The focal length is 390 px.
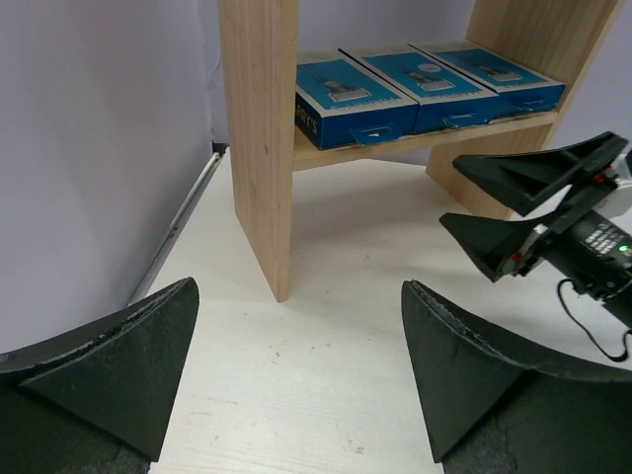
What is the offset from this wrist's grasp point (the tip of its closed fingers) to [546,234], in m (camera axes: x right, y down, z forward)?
(0.191, -0.023, 0.159)

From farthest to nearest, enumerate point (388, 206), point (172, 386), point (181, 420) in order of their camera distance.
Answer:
point (388, 206)
point (181, 420)
point (172, 386)

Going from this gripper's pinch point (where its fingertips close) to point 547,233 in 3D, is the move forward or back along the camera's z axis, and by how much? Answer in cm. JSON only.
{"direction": "forward", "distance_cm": 15.8}

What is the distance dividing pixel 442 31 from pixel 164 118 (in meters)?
0.47

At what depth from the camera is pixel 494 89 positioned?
44.4cm

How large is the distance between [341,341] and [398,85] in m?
0.30

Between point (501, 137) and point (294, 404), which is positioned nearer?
point (294, 404)

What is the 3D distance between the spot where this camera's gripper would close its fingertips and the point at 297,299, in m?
0.37

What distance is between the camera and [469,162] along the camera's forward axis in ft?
1.09

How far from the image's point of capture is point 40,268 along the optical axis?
36.4 cm

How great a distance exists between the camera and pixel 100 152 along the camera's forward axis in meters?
0.43

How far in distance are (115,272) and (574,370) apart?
0.52 metres

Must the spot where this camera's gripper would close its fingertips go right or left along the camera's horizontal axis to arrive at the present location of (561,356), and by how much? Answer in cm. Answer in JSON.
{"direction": "right", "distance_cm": 5.5}

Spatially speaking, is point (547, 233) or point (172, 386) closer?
point (172, 386)

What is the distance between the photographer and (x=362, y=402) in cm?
41.7

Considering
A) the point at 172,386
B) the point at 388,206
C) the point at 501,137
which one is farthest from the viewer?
the point at 388,206

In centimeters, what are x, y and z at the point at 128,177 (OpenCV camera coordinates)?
(-23.8, -8.3, 49.6)

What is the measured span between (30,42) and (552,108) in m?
0.57

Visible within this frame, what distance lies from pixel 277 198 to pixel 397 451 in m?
0.28

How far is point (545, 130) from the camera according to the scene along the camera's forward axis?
0.51m

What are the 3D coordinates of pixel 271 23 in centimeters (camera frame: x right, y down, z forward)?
(-3.3, -16.8, 29.7)

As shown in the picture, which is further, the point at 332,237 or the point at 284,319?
the point at 332,237

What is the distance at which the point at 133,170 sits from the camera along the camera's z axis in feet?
1.66

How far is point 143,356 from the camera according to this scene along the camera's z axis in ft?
0.33

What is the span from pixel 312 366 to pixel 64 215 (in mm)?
306

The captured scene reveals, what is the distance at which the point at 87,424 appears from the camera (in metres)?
0.08

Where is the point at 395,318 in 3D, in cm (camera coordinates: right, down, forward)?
(10.5, 9.9, 50.2)
